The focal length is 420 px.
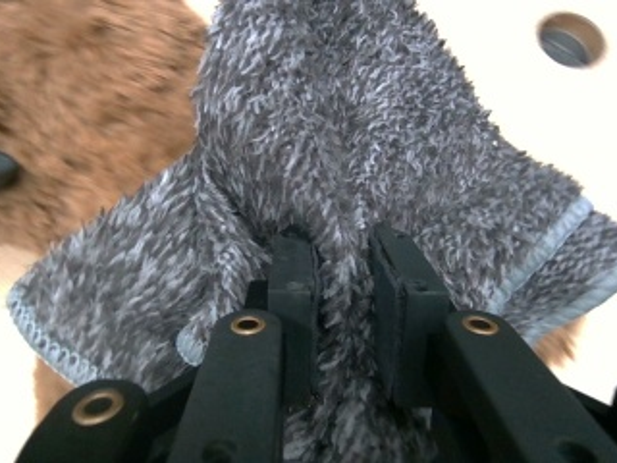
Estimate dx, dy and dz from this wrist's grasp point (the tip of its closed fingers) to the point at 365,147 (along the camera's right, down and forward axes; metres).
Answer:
(0.008, -0.029, 0.003)

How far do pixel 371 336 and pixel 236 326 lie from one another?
33 millimetres

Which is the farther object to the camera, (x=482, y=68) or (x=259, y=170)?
(x=482, y=68)

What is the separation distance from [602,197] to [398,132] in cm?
21.2

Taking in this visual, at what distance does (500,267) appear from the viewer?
0.331ft

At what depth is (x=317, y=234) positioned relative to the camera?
0.305ft

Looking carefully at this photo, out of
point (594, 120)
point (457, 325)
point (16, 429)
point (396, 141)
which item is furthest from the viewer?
point (594, 120)

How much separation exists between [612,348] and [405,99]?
20.5 cm

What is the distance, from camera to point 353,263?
3.61 inches

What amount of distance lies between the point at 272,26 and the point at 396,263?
6.8cm

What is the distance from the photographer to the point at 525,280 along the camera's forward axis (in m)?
0.102

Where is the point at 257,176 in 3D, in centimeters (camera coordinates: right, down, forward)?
(-1.2, -1.3, 9.7)

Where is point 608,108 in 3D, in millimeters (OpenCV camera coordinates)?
(202, -82, 282)

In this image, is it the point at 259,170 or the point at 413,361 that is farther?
the point at 259,170

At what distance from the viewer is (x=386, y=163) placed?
0.375 ft

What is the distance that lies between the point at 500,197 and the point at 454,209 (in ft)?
0.045

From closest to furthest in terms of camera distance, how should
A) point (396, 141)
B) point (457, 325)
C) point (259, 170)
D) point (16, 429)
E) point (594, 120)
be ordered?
1. point (457, 325)
2. point (259, 170)
3. point (396, 141)
4. point (16, 429)
5. point (594, 120)

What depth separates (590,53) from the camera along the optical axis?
30.0cm

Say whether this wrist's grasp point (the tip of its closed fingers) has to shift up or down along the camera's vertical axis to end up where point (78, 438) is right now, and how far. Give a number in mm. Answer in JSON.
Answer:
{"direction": "down", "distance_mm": 19}

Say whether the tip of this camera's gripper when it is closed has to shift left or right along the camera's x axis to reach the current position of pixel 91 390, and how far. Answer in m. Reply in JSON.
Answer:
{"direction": "left", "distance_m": 0.038}

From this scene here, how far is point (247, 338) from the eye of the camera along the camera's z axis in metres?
0.066

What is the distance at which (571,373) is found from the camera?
22.9cm

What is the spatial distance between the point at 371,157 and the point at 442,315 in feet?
0.175

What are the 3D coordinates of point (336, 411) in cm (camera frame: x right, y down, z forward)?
(0.6, 3.6, 8.3)

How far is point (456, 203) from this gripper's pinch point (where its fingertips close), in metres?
0.036

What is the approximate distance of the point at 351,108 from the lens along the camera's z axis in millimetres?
121

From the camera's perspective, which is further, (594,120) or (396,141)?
(594,120)
